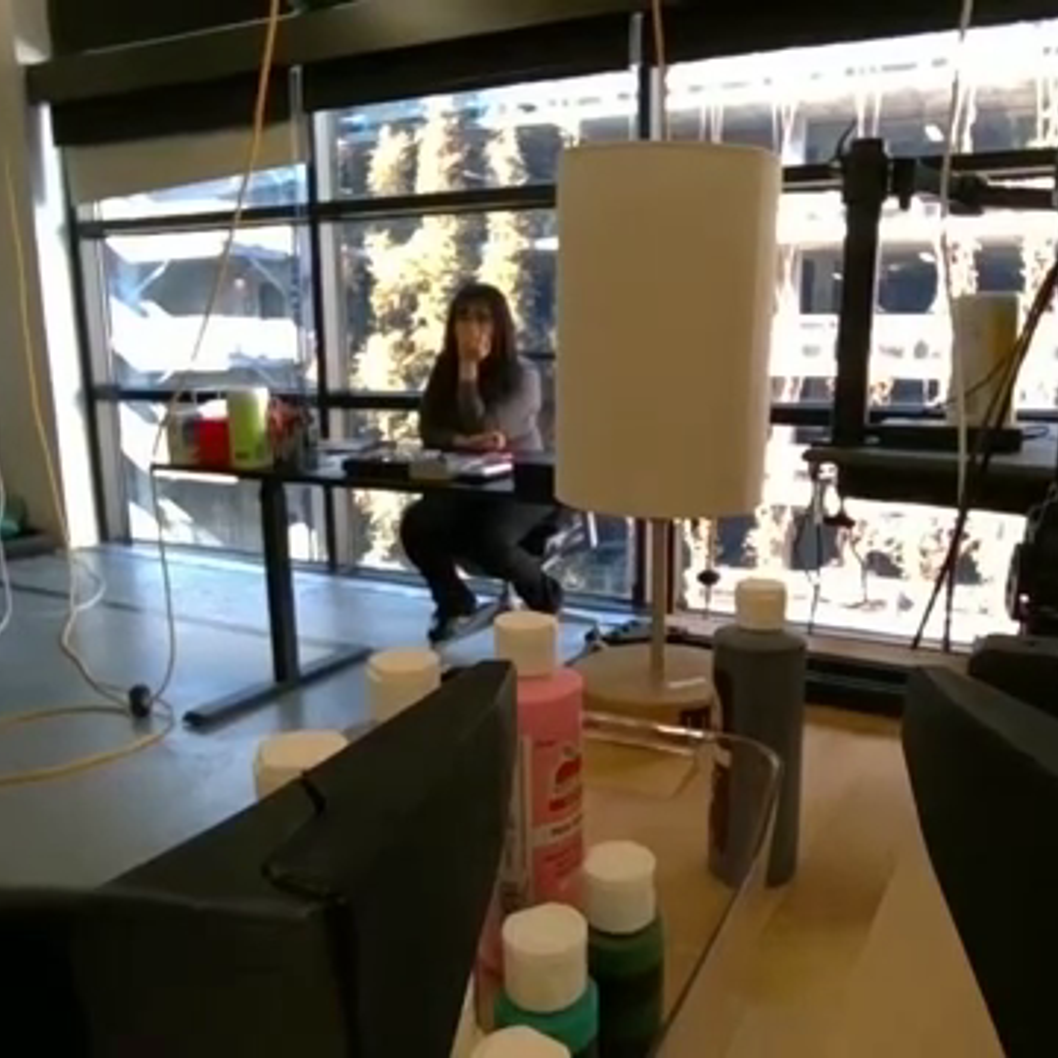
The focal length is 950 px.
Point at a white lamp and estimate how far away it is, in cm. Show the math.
Location: (665, 204)
Edge pixels: (662, 707), (670, 143)
Apparent size = √((670 − 662)² + (707 − 143)²) = 564 px
True size ≈ 38.5 cm
Distance = focal length × true size / apparent size = 950 × 38.5 / 564 = 64.8 cm
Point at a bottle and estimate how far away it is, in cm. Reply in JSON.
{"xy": [759, 648], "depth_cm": 48.4}
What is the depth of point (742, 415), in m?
0.65
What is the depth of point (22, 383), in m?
4.41
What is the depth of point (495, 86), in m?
3.51
